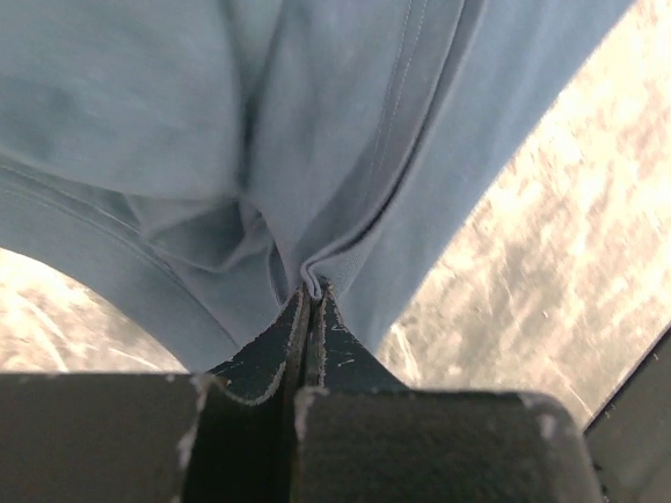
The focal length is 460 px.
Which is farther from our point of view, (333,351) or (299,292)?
(299,292)

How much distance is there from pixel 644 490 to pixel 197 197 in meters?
0.333

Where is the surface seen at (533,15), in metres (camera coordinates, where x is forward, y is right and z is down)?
(0.210, 0.093, -0.111)

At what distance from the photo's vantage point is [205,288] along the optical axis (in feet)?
0.622

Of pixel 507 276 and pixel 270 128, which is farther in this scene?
pixel 507 276

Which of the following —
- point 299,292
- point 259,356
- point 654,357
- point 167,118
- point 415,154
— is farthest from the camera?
point 654,357

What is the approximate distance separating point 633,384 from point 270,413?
30.7cm

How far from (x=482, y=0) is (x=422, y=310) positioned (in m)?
0.145

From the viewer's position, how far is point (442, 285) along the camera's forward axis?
23.0cm

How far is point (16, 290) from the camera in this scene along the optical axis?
17.6cm

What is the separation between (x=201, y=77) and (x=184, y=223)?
5.7 cm

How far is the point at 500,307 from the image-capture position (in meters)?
0.243

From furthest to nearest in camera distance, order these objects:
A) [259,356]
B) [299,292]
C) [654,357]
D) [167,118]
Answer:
[654,357] > [167,118] > [299,292] > [259,356]

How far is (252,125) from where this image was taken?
185 millimetres

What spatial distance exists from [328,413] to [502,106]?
0.215 metres

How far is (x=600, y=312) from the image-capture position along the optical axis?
0.263 m

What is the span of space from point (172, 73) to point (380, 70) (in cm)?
8.2

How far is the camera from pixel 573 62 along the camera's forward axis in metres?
0.223

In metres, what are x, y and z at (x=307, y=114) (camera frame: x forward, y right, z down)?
(0.185, -0.011, -0.056)

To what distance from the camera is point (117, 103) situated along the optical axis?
167 mm

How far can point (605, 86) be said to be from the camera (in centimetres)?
23.5

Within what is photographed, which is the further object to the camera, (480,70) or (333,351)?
(480,70)

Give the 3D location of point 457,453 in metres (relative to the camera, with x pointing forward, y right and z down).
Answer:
(0.031, 0.008, 0.014)
